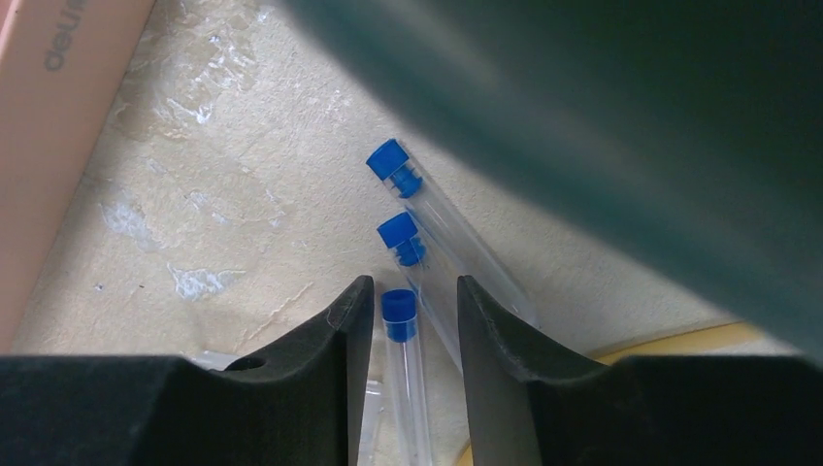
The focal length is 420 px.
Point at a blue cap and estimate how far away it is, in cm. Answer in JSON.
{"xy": [398, 300], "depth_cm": 14.7}
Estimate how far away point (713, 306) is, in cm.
15.9
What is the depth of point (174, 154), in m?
0.15
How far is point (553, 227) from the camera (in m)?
0.15
